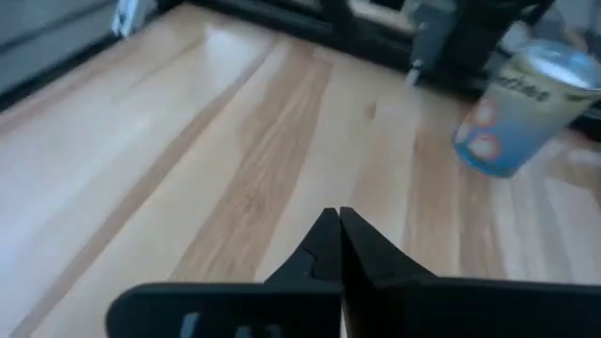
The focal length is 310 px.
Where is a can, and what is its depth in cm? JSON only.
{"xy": [543, 88], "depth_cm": 21.9}
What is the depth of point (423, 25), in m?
0.357
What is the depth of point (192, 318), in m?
0.036
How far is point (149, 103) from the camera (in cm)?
24.9
